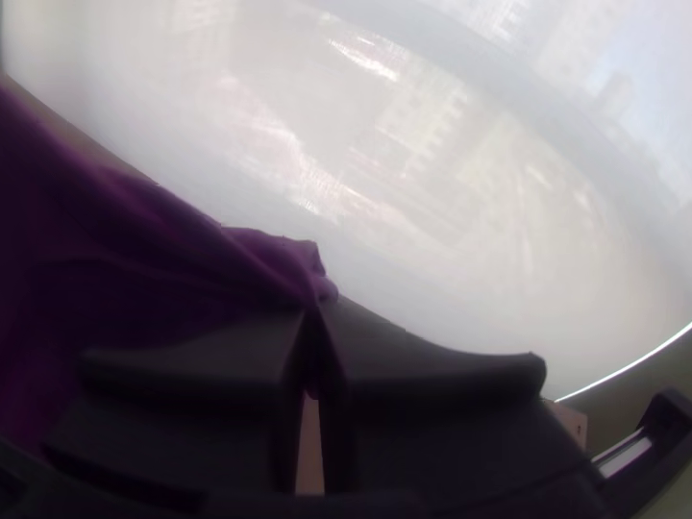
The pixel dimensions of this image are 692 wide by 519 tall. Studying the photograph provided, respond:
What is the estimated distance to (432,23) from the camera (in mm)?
276

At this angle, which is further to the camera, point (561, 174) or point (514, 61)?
point (561, 174)

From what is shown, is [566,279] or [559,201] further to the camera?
[566,279]

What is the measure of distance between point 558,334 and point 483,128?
400mm

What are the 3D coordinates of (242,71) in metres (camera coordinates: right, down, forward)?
(-0.140, -0.258, 0.387)

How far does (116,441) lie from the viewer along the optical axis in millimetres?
29

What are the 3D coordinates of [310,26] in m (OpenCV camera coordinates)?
(-0.036, -0.275, 0.319)

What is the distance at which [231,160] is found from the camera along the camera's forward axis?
19.47 inches

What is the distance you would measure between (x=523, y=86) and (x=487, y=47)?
0.057m

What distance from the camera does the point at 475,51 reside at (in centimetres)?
28.1

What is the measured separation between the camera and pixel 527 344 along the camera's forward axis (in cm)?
53.6

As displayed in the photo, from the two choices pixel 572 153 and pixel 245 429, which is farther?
pixel 572 153

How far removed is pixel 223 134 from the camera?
46.6cm

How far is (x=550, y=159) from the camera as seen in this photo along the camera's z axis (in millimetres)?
325

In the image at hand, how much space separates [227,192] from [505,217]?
44.4 centimetres

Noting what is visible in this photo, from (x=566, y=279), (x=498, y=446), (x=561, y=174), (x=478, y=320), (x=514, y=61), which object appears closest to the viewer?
(x=498, y=446)

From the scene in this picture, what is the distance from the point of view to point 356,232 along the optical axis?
50.5 centimetres

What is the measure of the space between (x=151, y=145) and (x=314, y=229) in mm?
363

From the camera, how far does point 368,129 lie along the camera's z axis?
1.282 feet

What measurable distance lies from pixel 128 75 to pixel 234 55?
0.260 metres

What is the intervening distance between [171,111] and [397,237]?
0.434 m

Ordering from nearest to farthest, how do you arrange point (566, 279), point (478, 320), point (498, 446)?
point (498, 446) → point (566, 279) → point (478, 320)

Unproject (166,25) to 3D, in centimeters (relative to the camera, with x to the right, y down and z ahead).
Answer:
(-27.3, -35.8, 35.9)
